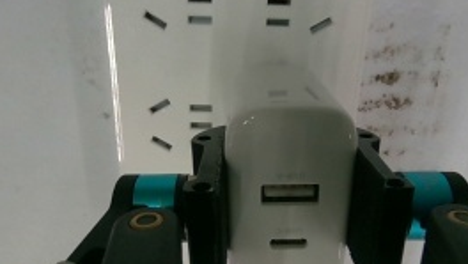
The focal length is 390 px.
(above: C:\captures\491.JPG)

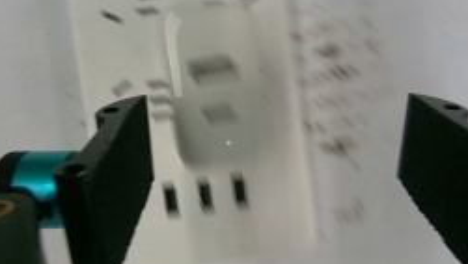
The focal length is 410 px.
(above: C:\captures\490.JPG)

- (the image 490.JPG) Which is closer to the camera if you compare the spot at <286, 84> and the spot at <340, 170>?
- the spot at <286, 84>
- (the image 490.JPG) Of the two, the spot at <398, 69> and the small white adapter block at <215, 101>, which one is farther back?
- the spot at <398, 69>
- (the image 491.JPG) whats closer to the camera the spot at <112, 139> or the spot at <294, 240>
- the spot at <294, 240>
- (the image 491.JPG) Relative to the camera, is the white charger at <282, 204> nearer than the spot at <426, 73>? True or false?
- true
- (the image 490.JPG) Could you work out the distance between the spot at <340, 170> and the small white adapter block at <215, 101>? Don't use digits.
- three inches
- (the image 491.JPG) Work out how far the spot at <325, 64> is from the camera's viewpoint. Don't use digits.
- five inches
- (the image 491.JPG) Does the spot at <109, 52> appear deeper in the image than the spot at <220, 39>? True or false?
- true
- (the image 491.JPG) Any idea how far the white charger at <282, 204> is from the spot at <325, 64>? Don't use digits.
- two inches
